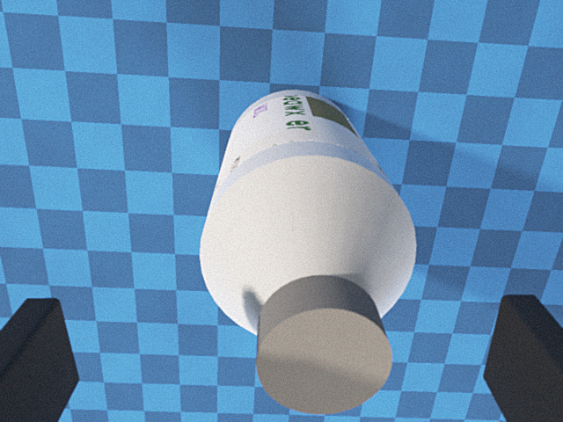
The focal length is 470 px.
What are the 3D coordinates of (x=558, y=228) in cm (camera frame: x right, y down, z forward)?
(15.5, 1.0, 26.1)

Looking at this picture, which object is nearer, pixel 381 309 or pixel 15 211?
pixel 381 309

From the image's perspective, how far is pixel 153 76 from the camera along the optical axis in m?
0.22

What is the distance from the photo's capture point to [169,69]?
222mm

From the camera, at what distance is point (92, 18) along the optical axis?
8.33 inches

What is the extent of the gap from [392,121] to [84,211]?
0.17 meters

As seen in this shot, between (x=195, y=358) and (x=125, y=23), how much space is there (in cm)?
19.7

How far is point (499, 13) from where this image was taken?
215 mm

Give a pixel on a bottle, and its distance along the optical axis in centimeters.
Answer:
(308, 251), 11.5 centimeters

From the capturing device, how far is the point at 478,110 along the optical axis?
0.764 ft

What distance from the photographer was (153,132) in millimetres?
234

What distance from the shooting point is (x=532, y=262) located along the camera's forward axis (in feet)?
0.89

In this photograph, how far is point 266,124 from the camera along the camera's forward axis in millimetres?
174

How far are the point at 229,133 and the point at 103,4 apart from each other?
80 millimetres

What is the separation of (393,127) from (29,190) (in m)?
0.19

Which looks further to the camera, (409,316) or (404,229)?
(409,316)

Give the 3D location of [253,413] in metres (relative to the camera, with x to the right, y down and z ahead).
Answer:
(-0.019, 0.137, 0.314)

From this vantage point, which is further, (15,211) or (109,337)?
(109,337)
